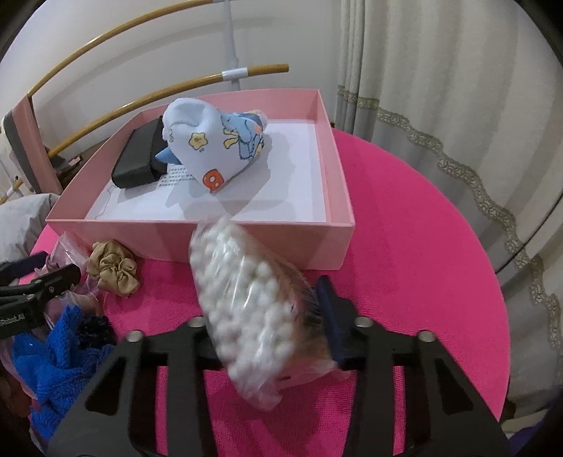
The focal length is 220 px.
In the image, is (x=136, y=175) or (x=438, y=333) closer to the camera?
(x=438, y=333)

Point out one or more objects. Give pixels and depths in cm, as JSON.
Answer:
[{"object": "pink box", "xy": [167, 239], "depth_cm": 12.4}]

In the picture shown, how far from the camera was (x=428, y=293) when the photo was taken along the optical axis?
124mm

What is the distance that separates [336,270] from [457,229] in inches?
5.35

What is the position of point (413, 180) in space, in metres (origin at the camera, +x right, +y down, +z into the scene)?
(0.144, -0.051, 0.199)

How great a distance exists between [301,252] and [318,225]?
0.026 meters

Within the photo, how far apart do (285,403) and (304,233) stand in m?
0.096

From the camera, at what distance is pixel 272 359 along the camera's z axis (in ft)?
0.208

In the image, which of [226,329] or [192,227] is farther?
[192,227]

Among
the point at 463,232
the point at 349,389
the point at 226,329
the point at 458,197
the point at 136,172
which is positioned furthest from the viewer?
the point at 458,197

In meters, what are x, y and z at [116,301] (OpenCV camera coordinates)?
(-0.126, 0.057, 0.127)

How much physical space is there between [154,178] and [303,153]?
6.49 inches

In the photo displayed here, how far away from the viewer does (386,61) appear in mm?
755

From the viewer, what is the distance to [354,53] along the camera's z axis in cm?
87.4

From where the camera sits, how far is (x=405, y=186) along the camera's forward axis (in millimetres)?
193

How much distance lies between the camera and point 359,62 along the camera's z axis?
35.93 inches

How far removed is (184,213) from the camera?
17.7cm

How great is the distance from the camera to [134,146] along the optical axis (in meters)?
0.222
